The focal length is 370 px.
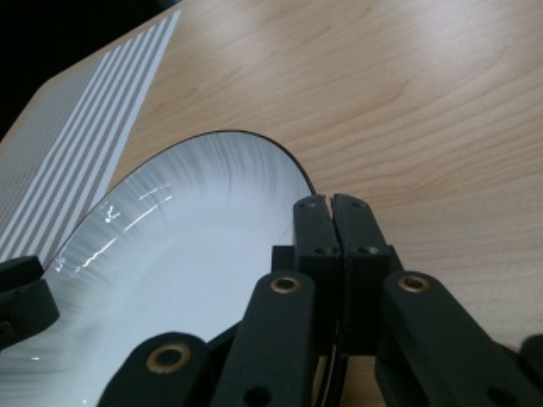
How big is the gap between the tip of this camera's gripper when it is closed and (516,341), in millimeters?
75

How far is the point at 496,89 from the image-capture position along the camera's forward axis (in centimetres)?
17.3

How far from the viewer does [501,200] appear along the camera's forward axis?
0.143m

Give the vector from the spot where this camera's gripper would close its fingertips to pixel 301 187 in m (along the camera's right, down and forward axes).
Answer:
(-0.003, -0.016, 0.053)

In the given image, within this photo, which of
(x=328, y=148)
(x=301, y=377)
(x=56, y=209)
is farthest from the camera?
(x=56, y=209)

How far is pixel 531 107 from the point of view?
158 mm

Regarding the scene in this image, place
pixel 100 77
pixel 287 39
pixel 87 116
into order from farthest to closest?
1. pixel 100 77
2. pixel 87 116
3. pixel 287 39

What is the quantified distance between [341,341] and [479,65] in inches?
6.92

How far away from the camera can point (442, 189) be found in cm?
16.0

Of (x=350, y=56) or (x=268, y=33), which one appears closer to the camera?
(x=350, y=56)

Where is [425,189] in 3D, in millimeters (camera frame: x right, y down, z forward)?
(71, -7, 164)

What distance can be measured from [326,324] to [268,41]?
0.292 meters

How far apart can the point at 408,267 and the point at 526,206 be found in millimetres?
52

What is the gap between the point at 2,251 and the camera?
14.72 inches

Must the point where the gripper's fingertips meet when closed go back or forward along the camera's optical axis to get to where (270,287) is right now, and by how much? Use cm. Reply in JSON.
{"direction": "back", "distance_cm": 4.0}

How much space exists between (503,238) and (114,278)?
201mm

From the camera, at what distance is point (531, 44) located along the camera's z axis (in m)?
0.176

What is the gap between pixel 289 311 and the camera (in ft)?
0.214

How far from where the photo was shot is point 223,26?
39.3cm

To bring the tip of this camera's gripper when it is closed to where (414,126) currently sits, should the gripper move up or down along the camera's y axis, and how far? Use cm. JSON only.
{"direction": "up", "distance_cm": 4.9}

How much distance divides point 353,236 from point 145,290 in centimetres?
16.1

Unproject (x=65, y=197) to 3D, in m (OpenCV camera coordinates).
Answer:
(-0.195, -0.006, 0.363)

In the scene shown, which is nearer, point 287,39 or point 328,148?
point 328,148

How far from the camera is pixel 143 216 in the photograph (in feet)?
0.725

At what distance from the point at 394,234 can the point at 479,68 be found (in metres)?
0.104

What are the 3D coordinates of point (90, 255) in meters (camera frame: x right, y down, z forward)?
(-0.104, 0.030, 0.220)
